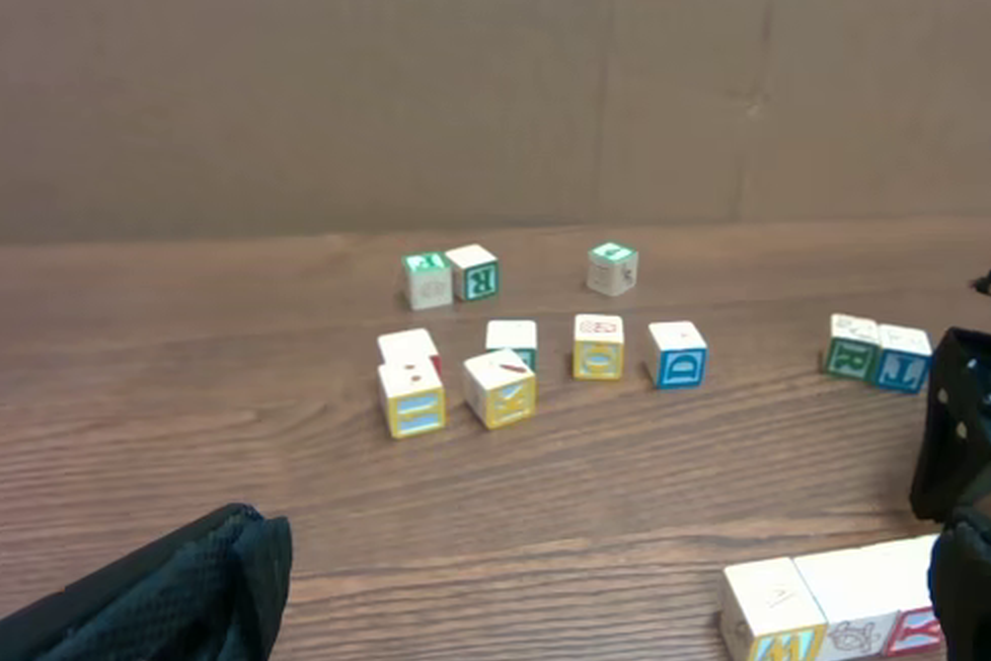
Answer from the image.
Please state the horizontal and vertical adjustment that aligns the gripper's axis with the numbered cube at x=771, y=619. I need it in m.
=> Right: 0.070m, then down: 0.139m.
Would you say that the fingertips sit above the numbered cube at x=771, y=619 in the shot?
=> Yes.
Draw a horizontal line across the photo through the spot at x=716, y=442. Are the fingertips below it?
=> Yes.
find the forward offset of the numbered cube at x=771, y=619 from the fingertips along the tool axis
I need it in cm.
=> About 9.9cm.
